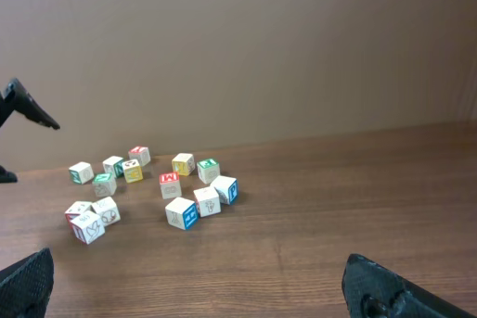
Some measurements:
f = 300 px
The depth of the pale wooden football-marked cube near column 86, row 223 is sixteen inches.
